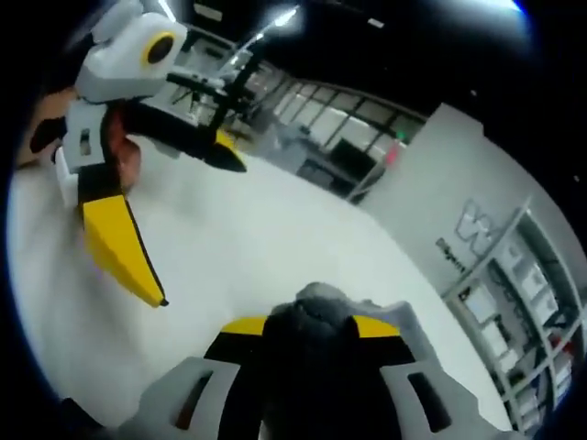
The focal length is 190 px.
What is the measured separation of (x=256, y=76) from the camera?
3998 mm

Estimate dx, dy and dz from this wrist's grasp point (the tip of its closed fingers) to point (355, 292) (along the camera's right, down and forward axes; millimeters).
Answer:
(63, 41, 149)

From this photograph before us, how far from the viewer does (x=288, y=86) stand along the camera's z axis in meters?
4.88

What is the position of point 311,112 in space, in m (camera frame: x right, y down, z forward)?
(0.143, -3.071, 4.489)

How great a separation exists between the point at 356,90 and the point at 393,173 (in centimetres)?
264.5

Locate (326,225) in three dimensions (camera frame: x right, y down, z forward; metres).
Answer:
(0.046, -0.006, 0.422)

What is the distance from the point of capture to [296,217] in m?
0.36

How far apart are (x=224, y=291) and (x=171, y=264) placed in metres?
0.05

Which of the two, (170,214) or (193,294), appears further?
(170,214)

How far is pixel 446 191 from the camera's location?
1.92 meters

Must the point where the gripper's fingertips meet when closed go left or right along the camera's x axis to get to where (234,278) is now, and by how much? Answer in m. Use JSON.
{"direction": "left", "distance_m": 0.077}

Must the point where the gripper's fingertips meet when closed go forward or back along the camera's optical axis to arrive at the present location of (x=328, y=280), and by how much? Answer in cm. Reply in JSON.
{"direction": "forward", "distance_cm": 13.4}

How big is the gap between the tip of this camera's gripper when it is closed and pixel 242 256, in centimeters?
10.6

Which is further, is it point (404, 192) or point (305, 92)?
point (305, 92)

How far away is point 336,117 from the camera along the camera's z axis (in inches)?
154.84

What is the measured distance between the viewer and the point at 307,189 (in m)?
0.56

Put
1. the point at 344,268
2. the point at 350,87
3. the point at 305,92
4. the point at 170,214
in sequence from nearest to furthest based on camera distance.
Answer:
1. the point at 170,214
2. the point at 344,268
3. the point at 350,87
4. the point at 305,92

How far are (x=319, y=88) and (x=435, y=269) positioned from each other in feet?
16.91

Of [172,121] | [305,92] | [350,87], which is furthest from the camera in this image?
[305,92]

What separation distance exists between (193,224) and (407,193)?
2.52 meters

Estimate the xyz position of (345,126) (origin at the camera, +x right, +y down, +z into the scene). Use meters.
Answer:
(0.847, -2.193, 3.738)

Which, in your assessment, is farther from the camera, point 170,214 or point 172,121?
point 170,214

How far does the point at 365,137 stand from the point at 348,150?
0.53 m

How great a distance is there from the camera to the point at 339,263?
322 millimetres

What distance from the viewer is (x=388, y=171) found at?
2338mm

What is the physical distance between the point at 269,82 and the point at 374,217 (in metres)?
4.78

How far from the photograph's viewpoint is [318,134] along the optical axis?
4.24 metres
